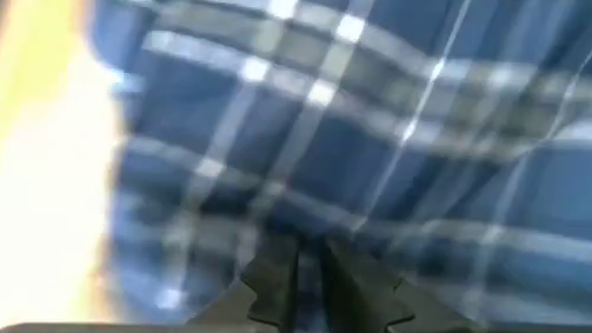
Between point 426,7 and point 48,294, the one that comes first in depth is point 426,7.
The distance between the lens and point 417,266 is 11.1 centimetres.
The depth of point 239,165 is 11.2 centimetres.
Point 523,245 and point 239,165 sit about 8.0 centimetres from each other.
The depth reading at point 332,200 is 11.3 centimetres.
